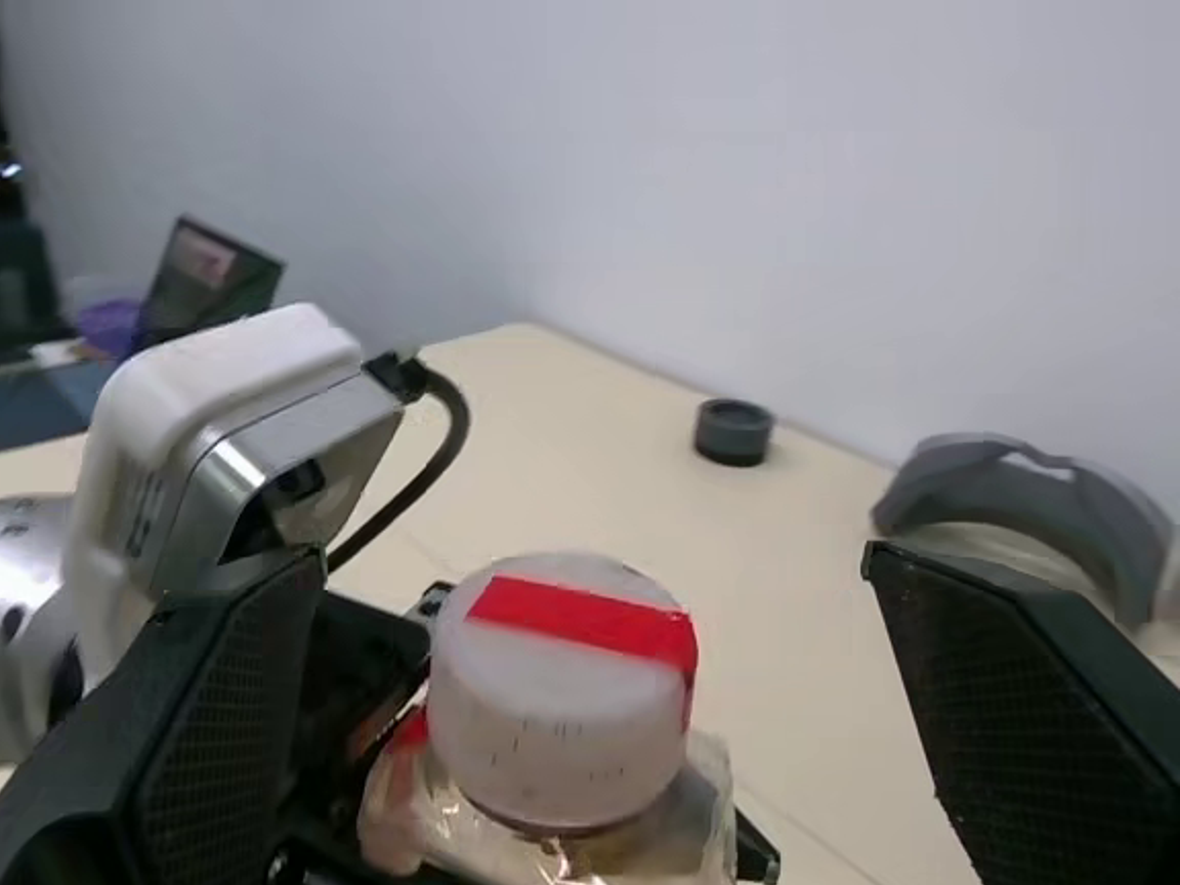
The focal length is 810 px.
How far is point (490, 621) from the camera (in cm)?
10.7
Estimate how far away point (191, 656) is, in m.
0.070
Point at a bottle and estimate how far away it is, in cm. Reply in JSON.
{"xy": [554, 779], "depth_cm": 9.8}
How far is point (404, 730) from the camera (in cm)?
13.2
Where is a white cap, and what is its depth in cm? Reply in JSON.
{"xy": [558, 732], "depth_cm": 9.5}
